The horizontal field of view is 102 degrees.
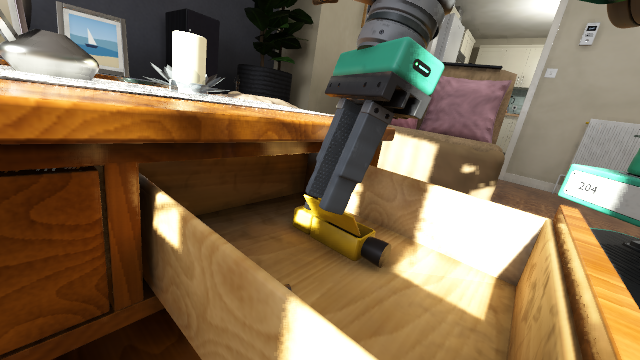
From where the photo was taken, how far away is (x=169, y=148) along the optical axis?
23.8 centimetres

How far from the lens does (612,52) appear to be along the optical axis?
7.657 ft

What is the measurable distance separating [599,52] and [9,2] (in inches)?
157.95

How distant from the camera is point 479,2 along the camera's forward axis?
4161mm

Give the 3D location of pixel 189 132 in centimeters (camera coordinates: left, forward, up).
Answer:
(11.2, 22.4, 4.1)

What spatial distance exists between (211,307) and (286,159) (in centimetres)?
38.1

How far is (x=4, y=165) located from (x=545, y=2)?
572.2 cm

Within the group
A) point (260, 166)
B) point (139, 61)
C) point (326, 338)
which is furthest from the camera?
point (139, 61)

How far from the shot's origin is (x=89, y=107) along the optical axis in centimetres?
17.1

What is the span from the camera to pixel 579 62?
2470 millimetres

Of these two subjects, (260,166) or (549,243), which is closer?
(549,243)

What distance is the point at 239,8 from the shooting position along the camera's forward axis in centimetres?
185.7

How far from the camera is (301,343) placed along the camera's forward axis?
0.422ft

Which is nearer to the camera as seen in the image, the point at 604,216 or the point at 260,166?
the point at 260,166

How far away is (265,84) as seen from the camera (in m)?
1.742

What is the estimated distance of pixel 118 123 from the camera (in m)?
0.184

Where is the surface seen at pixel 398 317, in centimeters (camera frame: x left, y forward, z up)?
(-8.4, 27.9, -14.7)

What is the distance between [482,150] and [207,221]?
3.761ft

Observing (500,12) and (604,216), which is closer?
(604,216)

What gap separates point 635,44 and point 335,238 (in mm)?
3516

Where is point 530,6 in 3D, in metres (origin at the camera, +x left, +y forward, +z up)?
(-3.257, 4.024, 2.685)

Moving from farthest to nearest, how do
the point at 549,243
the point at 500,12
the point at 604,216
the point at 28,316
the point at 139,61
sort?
the point at 500,12 > the point at 604,216 > the point at 139,61 > the point at 549,243 > the point at 28,316

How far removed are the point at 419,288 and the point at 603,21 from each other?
11.562 feet
